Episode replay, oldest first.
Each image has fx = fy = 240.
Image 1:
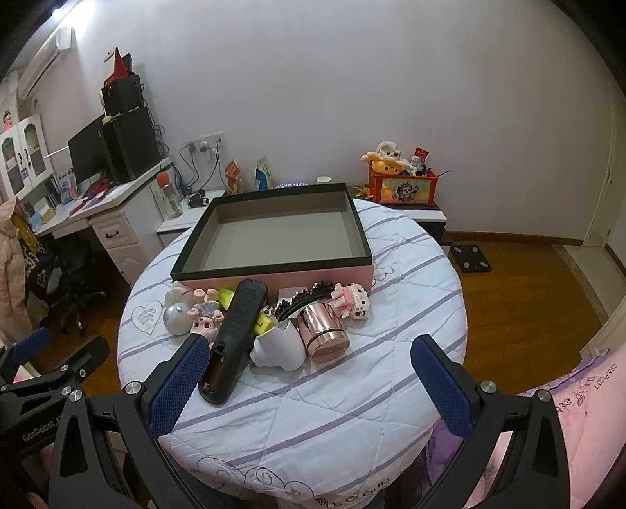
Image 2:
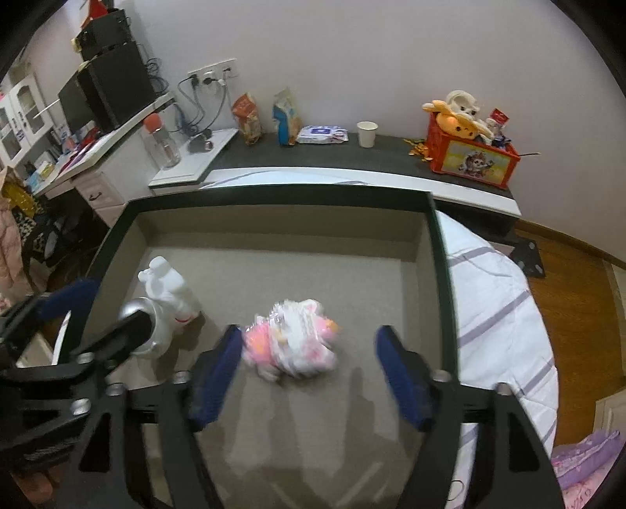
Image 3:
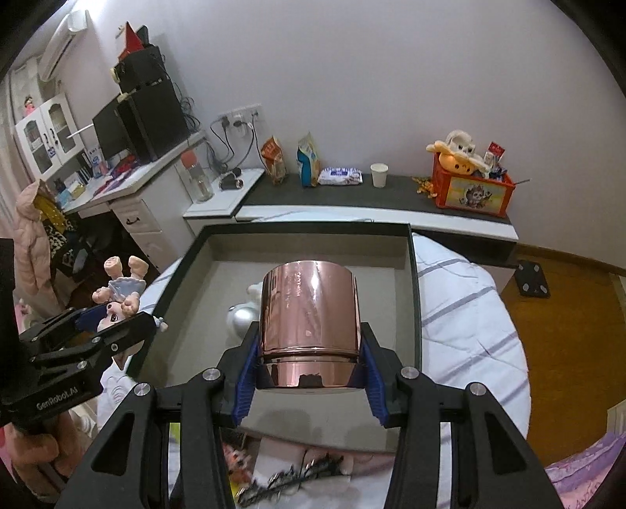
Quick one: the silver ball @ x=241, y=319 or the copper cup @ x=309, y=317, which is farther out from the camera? the silver ball
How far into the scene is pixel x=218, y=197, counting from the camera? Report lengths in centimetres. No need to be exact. about 107 cm
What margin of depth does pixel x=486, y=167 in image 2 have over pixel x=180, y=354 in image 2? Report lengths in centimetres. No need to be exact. about 46 cm
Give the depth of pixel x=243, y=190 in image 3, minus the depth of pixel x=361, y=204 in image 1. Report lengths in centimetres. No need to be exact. 57 cm
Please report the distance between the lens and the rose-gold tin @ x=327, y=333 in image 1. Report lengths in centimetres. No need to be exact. about 24 cm
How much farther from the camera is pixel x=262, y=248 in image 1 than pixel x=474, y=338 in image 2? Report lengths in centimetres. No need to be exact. 27 cm
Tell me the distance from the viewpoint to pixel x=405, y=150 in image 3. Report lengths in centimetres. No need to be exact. about 93 cm
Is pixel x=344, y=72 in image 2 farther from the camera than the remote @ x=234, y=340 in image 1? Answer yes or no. yes
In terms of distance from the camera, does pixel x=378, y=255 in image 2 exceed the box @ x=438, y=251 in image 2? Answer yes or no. yes
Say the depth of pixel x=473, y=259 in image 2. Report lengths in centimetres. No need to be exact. about 18 cm
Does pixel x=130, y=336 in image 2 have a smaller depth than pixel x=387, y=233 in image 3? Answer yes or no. yes
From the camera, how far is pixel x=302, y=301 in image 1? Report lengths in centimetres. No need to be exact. about 28 cm
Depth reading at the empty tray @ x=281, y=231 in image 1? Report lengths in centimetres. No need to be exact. about 45 cm
